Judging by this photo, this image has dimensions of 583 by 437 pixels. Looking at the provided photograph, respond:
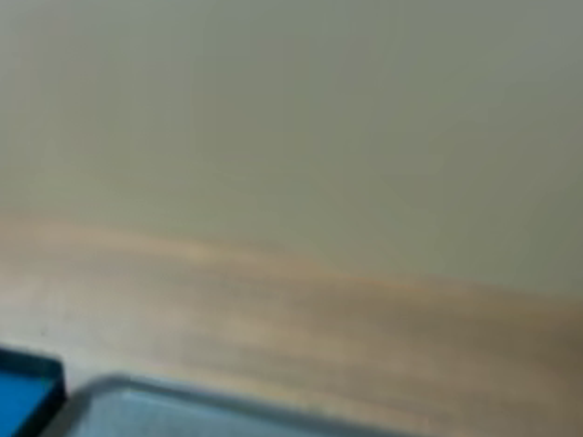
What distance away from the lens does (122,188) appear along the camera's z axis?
2.880 feet

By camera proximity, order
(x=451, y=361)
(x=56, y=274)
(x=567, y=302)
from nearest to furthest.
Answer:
1. (x=451, y=361)
2. (x=567, y=302)
3. (x=56, y=274)

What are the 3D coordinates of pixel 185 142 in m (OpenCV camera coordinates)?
(-0.138, -0.099, 0.800)

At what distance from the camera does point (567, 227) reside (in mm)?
698

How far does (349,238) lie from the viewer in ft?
2.627

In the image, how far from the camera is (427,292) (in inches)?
30.29

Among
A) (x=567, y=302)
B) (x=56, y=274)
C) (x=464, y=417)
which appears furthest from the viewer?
(x=56, y=274)

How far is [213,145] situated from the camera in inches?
31.12

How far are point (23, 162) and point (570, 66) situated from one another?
747 millimetres

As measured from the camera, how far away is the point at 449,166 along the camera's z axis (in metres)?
0.703

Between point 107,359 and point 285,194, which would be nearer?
point 107,359

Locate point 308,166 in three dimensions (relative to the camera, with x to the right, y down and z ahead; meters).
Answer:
(0.022, -0.065, 0.762)

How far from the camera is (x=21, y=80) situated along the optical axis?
2.726 ft

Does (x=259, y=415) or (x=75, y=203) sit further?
(x=75, y=203)

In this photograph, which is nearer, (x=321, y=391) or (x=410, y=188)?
(x=321, y=391)

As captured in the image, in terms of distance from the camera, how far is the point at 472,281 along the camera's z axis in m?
0.778

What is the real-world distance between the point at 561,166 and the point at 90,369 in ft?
1.868

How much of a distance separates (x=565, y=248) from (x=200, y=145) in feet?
1.546

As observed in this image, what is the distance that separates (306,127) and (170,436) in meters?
0.381

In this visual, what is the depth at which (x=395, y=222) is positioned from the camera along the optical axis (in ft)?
2.510

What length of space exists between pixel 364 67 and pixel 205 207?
0.997 feet

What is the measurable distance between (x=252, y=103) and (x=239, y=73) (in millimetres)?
38

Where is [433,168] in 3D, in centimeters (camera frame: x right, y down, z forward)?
(16.7, -5.9, 71.1)
